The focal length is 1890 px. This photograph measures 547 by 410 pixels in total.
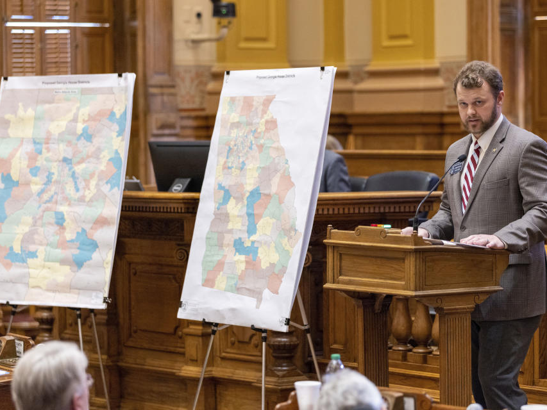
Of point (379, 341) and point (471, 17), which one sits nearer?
point (379, 341)

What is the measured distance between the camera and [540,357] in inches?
307

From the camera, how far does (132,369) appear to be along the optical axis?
962 cm

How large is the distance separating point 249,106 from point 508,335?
2352mm

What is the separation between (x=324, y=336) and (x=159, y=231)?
3.37ft

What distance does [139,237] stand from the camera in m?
9.55

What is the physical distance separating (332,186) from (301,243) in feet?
12.3

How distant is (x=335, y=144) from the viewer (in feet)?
43.7

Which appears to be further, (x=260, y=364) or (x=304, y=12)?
(x=304, y=12)

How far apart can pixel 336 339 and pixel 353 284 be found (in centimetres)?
273

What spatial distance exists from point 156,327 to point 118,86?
1.31 metres

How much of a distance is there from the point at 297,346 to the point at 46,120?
5.71 feet

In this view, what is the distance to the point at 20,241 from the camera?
9.09 meters

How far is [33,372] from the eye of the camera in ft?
13.9

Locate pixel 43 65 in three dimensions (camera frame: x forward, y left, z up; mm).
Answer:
(15123, 1841, 1124)

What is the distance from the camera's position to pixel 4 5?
581 inches

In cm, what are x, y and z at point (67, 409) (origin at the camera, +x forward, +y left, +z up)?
(428, 47, -46)

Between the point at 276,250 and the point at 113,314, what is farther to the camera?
the point at 113,314

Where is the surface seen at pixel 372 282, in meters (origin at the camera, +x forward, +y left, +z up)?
(6.03, -0.32, -0.25)

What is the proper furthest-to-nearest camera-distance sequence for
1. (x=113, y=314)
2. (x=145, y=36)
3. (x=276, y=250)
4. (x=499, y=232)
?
(x=145, y=36), (x=113, y=314), (x=276, y=250), (x=499, y=232)

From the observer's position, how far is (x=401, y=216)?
900cm

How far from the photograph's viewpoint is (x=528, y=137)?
19.9 feet

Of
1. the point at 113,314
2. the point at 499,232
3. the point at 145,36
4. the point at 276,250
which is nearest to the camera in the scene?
the point at 499,232
